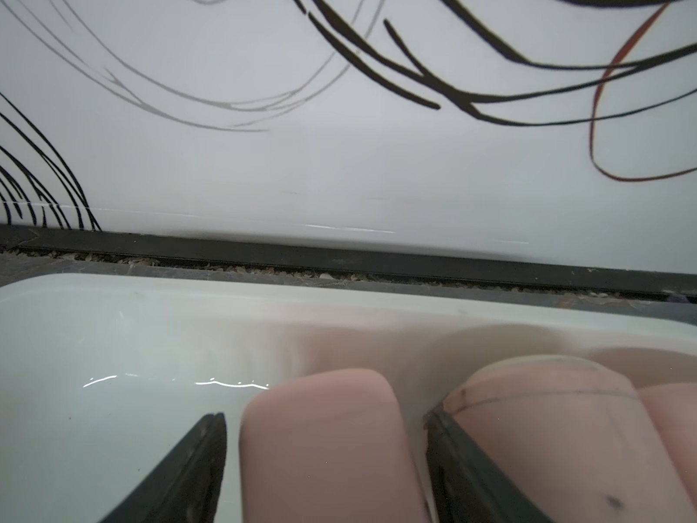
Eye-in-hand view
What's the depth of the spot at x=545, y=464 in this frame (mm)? 86 millimetres
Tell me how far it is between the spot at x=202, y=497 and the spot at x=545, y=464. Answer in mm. 96 millimetres
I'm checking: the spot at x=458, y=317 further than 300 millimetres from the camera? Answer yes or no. no
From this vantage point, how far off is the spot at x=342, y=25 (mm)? 146 millimetres
